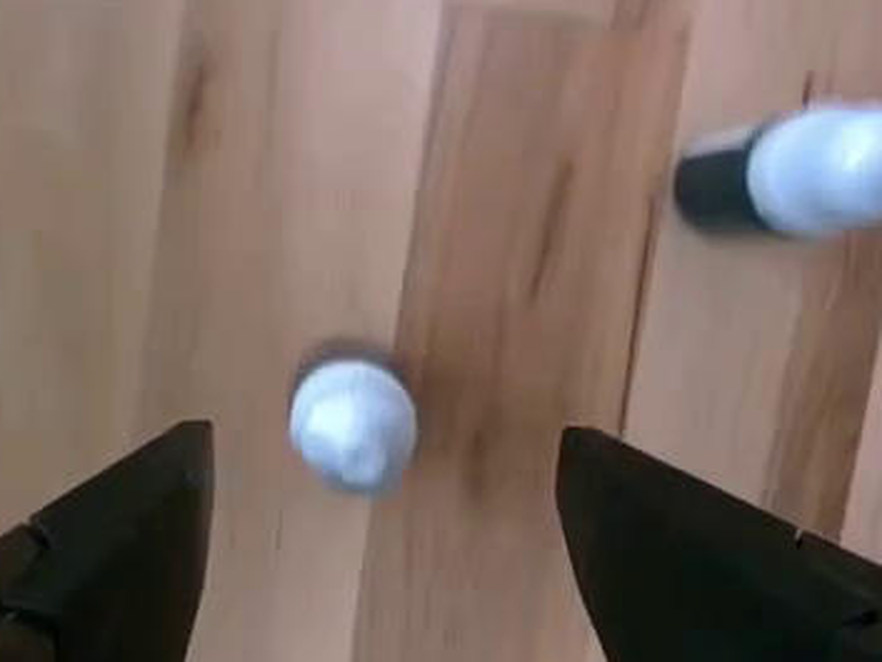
Q: If the arms must not cross, with one working from the image's left and the other from its right, which object goes to the right arm, the white cap seen at column 353, row 410 or the small dark food coloring bottle seen at column 818, row 173?
A: the small dark food coloring bottle
Q: In a horizontally flipped copy of this photo, which side of the small dark food coloring bottle seen at column 818, row 173 would the white cap seen at column 353, row 410 be on: right or left?
A: right
